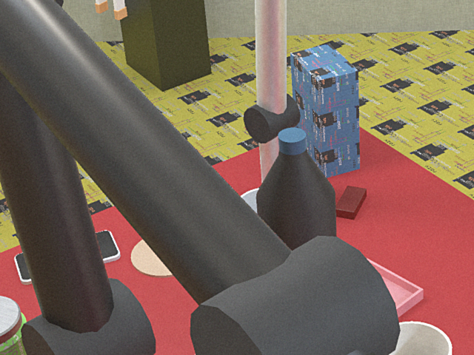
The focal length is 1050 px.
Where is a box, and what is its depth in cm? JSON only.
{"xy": [327, 107], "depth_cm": 153.4}
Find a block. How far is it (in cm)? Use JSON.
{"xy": [350, 202], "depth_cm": 151.9}
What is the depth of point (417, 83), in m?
3.708
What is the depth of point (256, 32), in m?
1.360
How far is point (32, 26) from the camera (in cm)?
84.7
